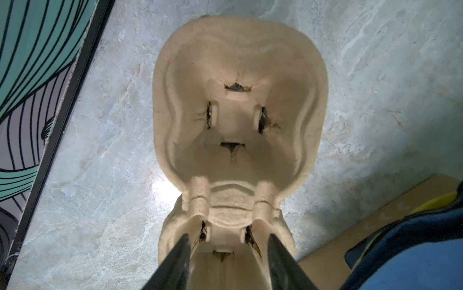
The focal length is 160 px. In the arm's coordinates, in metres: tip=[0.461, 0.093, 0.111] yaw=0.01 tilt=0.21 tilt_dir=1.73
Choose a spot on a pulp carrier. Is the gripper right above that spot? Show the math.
Pulp carrier: pixel (238, 113)
Where the gripper would land: (227, 217)
Gap right in the picture ≈ 0.008 m
Gap up in the picture ≈ 0.065 m
Picture right, in the arm's axes = (cos(yaw), sin(yaw)) = (cos(0.01), sin(0.01)) = (1.000, 0.010)
Picture up, in the arm's axes = (-sin(yaw), cos(yaw)) = (-0.010, 1.000)
Move = gap right · picture right + gap up · picture up = 0.008 · (1.000, 0.010) + 0.065 · (-0.010, 1.000) = (0.007, 0.065) m
Target = tip + move = (0.461, 0.093) + (0.007, 0.065) = (0.468, 0.158) m
Length of the move = √(0.007² + 0.065²) = 0.065 m
Lined up (within 0.02 m)? 0.065 ≥ 0.02, so no
